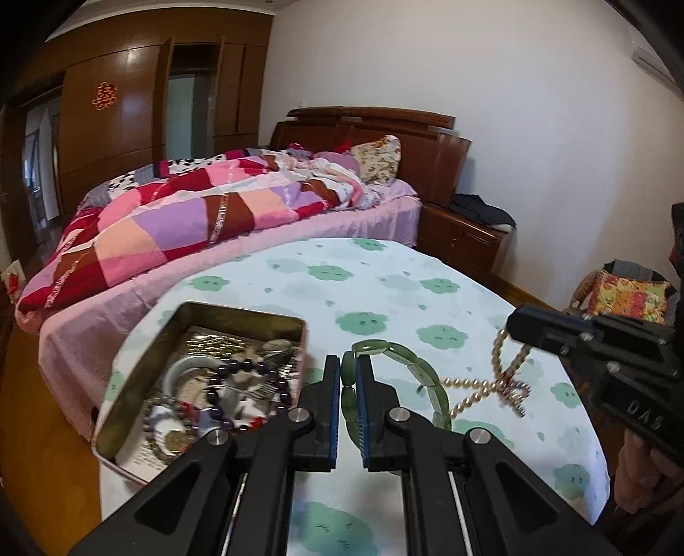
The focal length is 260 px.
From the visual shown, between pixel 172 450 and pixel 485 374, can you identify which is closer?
pixel 172 450

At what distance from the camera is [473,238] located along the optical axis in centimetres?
131.3

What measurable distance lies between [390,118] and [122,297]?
1902mm

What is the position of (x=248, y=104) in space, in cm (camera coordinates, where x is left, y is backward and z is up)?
(123.0, -253.1, 242.6)

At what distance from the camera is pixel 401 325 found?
337 millimetres

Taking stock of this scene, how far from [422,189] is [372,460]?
67.07 inches

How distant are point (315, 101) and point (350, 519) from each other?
9.534ft

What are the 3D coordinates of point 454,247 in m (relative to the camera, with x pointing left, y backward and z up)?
(-0.634, -1.414, 0.272)

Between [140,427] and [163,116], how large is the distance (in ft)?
9.84

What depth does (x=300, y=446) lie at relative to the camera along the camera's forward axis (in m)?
0.07

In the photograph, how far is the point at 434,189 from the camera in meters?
1.48

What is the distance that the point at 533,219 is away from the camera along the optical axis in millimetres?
1298

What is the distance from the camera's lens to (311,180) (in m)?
1.21

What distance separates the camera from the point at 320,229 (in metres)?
1.03

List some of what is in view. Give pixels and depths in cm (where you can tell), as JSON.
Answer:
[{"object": "open metal tin", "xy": [141, 364], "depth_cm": 17.6}, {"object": "pink patchwork quilt", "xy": [193, 214], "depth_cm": 71.9}, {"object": "green jade bracelet", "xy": [408, 360]}, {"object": "wooden nightstand", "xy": [466, 235], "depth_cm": 133.6}]

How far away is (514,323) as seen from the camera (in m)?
0.12

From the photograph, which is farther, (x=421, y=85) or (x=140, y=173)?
(x=421, y=85)

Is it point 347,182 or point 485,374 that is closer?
point 485,374
